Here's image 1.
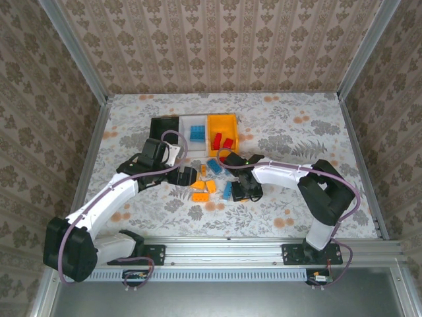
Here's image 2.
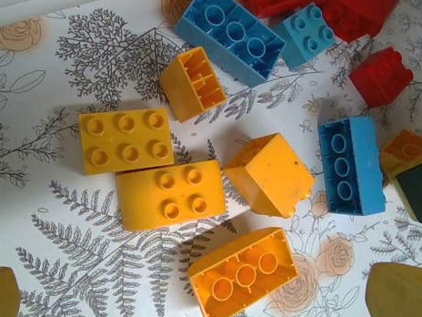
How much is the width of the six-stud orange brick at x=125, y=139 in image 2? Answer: 31 millimeters
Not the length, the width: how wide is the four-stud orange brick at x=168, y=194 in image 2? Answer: 32 millimeters
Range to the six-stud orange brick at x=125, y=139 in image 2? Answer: 187 millimeters
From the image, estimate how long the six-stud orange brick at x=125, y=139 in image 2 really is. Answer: 47 millimeters
